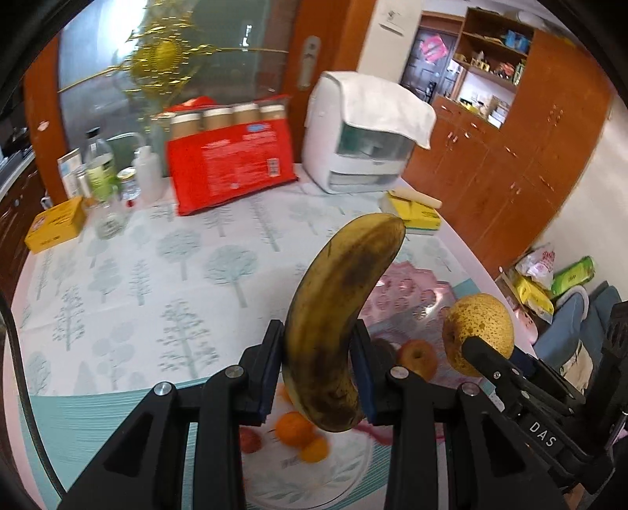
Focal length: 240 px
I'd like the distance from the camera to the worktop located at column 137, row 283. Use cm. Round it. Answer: ~33 cm.
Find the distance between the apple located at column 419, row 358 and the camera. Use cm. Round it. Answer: ~28 cm.
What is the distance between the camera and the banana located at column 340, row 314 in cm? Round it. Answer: ~10 cm.
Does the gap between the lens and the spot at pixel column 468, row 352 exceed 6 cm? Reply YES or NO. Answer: YES.
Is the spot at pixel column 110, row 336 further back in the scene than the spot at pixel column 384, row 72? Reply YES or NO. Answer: NO.
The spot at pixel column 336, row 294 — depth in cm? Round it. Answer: ~10 cm.
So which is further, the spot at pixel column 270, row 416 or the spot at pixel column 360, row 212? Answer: The spot at pixel column 360, row 212.
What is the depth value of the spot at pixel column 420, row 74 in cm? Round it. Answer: ~205 cm.
